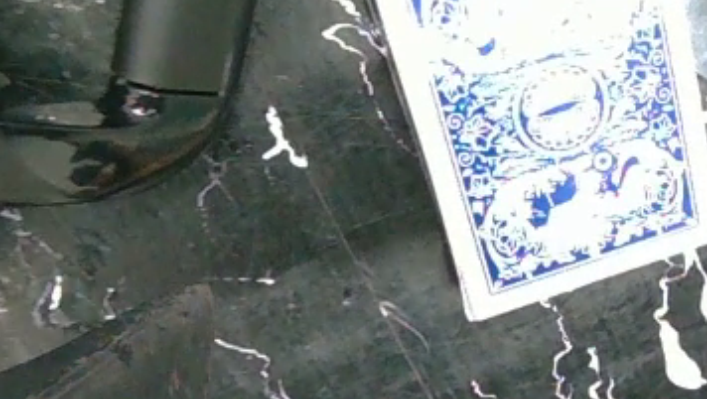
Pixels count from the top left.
Query: Would you say point (439, 348) sits under 10 centimeters away from the camera?
Result: No
Query: the depth at point (342, 219) (centimetres)?
Result: Approximately 21.5 centimeters
Query: So how far away from us is point (481, 316) in this picture (centimetres)?
Result: Approximately 20.7 centimeters
Query: Is point (159, 147) less than 8 centimeters out from the lens?
Result: No
Query: What distance separates point (684, 183) from the camera (centimetres)?
Result: Approximately 19.8 centimeters
Query: What's the distance to point (356, 364) from the camera position (centimetres)?
Result: Approximately 22.9 centimeters
Query: Where along the depth axis is point (437, 68), counting from the camera (centimetres)?
Result: Approximately 18.5 centimeters
Query: What's the straight distance from point (437, 68) over to point (684, 183) (centimetres)?
Result: Approximately 6.7 centimeters
